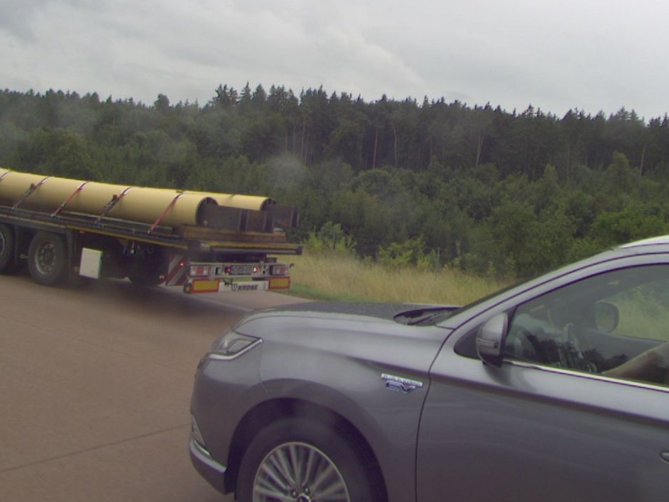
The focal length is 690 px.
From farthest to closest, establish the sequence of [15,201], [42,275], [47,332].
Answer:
[15,201] → [42,275] → [47,332]

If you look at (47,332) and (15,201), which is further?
(15,201)

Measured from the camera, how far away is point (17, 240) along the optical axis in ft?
37.7

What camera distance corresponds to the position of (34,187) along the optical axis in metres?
11.6

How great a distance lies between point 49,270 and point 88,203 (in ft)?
3.81

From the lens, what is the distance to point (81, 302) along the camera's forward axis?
9671 millimetres

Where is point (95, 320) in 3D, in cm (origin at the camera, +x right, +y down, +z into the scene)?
(-291, 81, 842)

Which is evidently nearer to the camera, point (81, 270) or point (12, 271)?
point (81, 270)

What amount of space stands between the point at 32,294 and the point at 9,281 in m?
1.39

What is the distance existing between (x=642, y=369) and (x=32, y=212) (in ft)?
34.6

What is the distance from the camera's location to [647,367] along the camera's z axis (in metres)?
2.94

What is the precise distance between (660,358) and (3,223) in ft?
35.6

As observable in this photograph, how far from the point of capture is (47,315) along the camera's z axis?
841cm

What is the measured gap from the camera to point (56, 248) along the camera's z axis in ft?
35.4

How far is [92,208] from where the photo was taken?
1090 centimetres

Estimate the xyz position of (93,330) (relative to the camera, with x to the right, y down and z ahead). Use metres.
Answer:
(-2.72, 0.85, 7.79)

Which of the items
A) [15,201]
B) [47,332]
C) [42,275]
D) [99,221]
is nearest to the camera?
[47,332]

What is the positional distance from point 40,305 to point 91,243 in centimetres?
136

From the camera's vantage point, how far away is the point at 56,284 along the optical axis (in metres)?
11.3

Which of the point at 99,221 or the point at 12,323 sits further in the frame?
the point at 99,221

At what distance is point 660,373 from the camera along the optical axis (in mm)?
2793

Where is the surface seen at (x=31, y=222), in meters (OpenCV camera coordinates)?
(-4.80, -0.44, 10.92)

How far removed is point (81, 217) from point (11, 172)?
60.1 inches
